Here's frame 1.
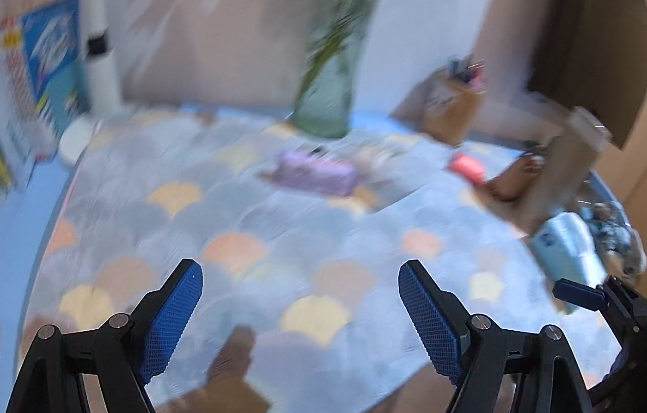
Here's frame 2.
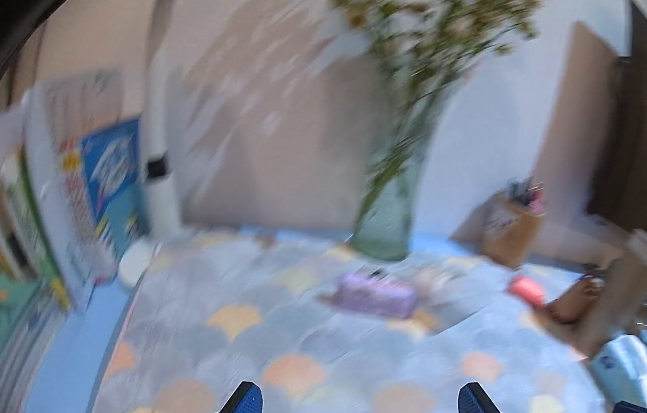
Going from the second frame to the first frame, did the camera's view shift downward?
Yes.
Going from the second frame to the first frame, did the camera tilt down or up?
Down.
